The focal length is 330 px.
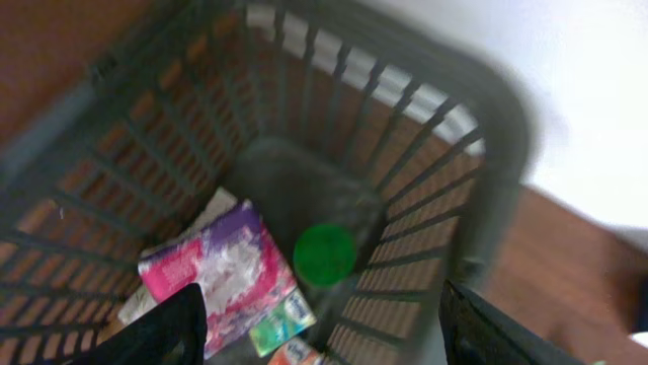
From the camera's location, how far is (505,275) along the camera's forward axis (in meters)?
0.490

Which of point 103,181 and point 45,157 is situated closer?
point 45,157

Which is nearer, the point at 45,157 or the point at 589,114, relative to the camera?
the point at 45,157

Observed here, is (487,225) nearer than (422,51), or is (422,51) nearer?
(487,225)

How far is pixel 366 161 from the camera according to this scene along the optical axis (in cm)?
43.3

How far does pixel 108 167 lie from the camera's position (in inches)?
10.52

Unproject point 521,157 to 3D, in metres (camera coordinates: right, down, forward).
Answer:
(0.139, -0.018, 0.230)

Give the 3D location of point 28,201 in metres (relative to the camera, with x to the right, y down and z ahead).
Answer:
(-0.201, 0.012, 0.220)

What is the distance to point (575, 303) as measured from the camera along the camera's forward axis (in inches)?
19.05

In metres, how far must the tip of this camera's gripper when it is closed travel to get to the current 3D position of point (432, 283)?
0.153

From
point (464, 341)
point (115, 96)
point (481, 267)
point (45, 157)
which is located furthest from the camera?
point (115, 96)

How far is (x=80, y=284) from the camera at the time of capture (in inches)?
11.99

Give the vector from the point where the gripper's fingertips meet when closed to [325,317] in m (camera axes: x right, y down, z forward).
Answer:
(0.002, 0.137, 0.322)

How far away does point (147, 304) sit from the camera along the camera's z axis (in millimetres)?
363

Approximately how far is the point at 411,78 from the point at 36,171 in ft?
0.949

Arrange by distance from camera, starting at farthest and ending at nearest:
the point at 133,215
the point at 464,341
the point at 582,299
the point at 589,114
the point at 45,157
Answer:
the point at 582,299 > the point at 589,114 > the point at 133,215 > the point at 45,157 > the point at 464,341

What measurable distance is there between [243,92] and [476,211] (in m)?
0.283

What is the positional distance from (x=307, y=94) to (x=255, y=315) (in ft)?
0.848

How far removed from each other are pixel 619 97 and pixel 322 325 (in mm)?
432

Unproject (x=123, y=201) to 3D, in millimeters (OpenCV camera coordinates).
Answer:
(-187, 17, 302)

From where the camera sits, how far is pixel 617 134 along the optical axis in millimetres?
394

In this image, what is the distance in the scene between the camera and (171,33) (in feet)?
0.858

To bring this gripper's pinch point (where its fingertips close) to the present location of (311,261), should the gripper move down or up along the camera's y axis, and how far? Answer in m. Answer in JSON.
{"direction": "down", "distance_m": 0.051}

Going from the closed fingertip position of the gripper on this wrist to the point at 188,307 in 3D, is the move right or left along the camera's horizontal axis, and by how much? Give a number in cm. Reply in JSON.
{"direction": "left", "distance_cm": 3.4}

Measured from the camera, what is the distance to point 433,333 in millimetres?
194

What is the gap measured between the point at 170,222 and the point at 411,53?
324 mm

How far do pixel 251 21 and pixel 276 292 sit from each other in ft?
0.944
